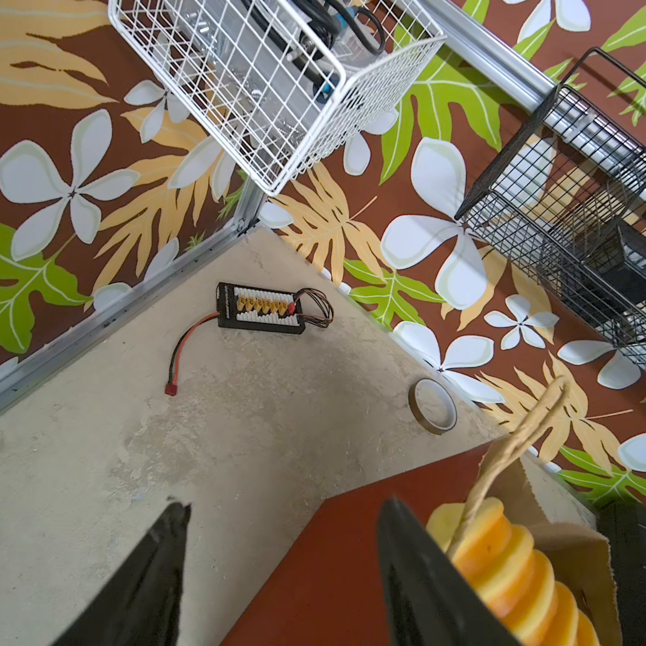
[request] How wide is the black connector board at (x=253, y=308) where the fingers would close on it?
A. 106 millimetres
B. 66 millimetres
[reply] B. 66 millimetres
